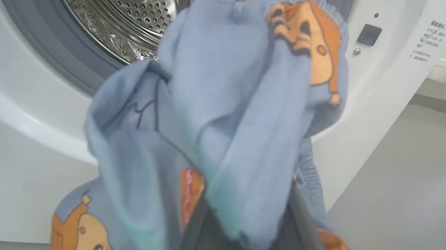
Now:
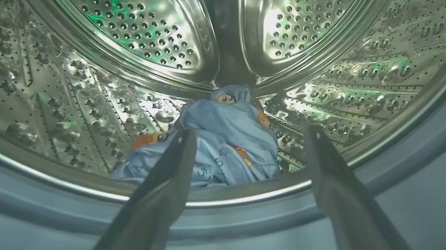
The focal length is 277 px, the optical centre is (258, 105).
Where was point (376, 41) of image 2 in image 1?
hidden
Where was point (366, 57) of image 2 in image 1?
hidden
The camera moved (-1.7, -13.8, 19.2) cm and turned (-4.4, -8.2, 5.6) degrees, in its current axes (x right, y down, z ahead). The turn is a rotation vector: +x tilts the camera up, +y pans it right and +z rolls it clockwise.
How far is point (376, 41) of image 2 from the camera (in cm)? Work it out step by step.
Match in image 1: hidden, so can't triangulate
Estimated depth ~ 37.4 cm
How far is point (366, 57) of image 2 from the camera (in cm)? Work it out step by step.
Match in image 1: hidden, so can't triangulate
Estimated depth ~ 38.0 cm
